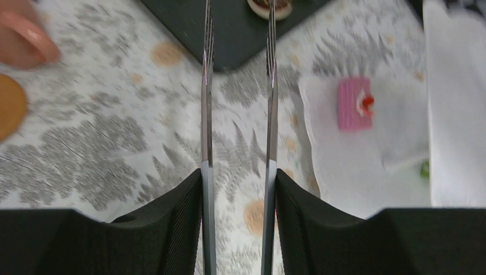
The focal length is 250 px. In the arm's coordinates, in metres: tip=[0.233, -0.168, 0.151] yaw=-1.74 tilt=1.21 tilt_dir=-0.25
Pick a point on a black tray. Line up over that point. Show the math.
Black tray: at (240, 28)
Spot straight below the gripper: (218, 196)
Gap right in the picture ≈ 0.023 m
Gap up in the picture ≈ 0.239 m
Picture right, in the arm's axes = (cos(yaw), sin(yaw)) = (cos(-1.74), sin(-1.74)) = (-0.168, -0.986)
Picture up, in the arm's axes = (-sin(yaw), cos(yaw)) = (0.986, -0.168)
Move = gap right × picture right + gap up × picture up = 0.023 × (-0.168, -0.986) + 0.239 × (0.986, -0.168) = (0.232, -0.063) m
New position = tip + move = (0.233, -0.168) + (0.232, -0.063) = (0.465, -0.231) m
Length of the move = √(0.232² + (-0.063)²) = 0.240 m
Already lined up (within 0.02 m)? 0.240 ≥ 0.02, so no
